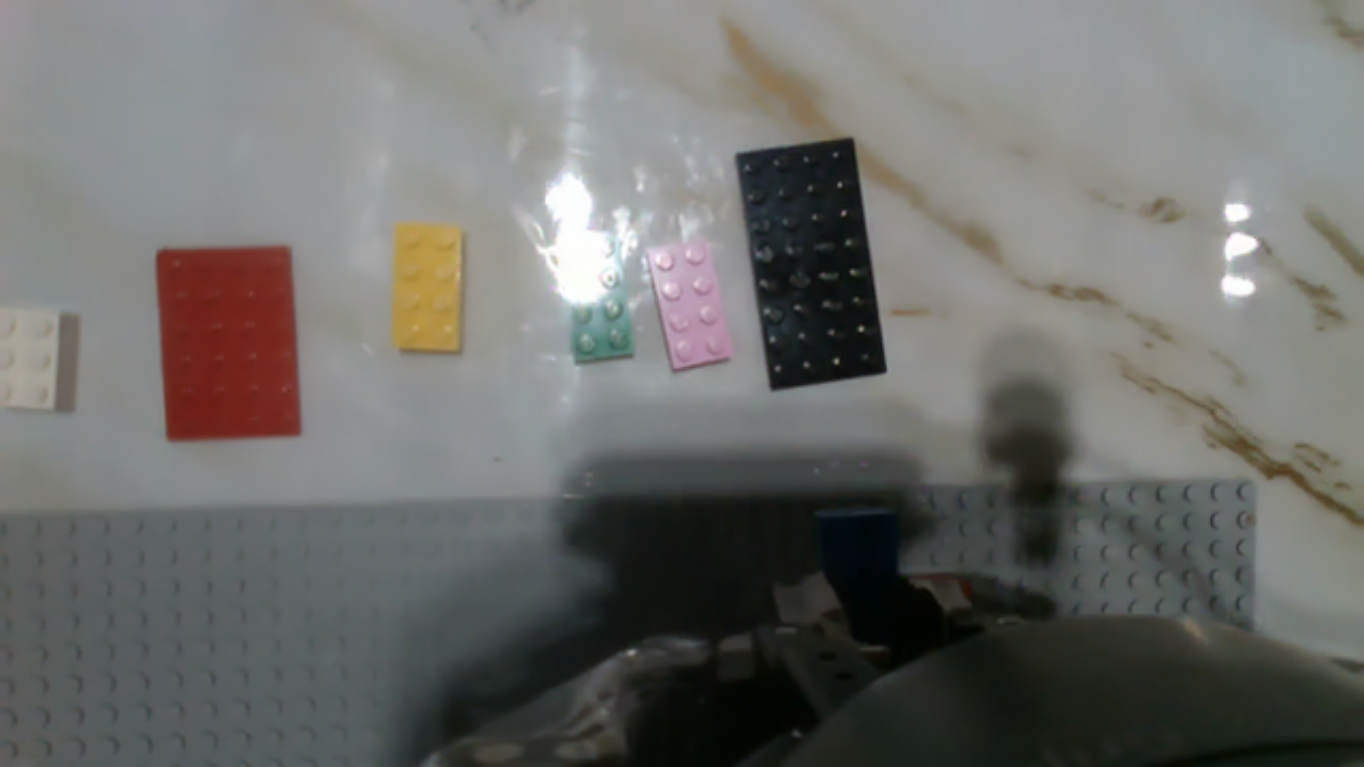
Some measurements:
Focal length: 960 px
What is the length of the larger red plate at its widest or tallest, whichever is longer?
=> about 4.7cm
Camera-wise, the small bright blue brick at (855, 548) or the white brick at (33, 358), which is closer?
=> the small bright blue brick
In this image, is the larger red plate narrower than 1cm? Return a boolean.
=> false
